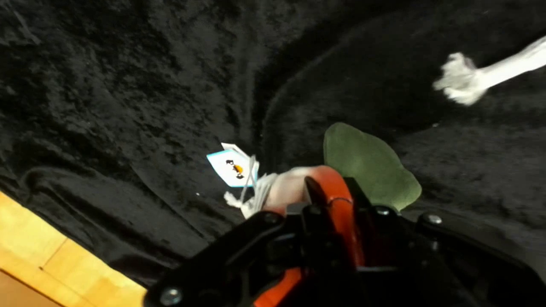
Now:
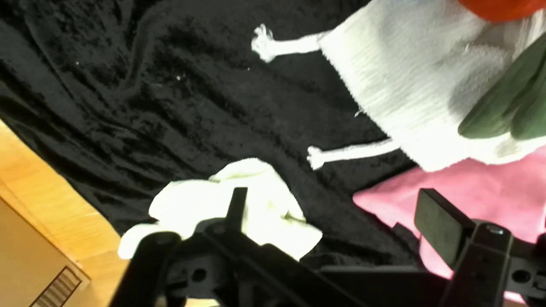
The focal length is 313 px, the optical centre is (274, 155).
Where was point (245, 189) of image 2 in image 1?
moved
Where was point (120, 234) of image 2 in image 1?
out of view
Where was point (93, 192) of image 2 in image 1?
out of view
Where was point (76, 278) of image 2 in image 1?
out of view
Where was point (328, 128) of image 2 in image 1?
out of view
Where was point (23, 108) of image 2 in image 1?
[152, 262]
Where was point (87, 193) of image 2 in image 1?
out of view
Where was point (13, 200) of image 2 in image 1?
out of view
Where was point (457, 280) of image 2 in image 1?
on the gripper
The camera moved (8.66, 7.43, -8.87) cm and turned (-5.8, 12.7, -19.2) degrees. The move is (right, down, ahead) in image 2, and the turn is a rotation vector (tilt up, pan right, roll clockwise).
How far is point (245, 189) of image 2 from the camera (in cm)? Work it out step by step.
Match in image 1: it moved, so can't triangulate
Depth by eye ≈ 15.3 cm
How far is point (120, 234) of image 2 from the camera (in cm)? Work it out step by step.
Match in image 1: out of view, so can't triangulate
Depth by eye ≈ 44.3 cm
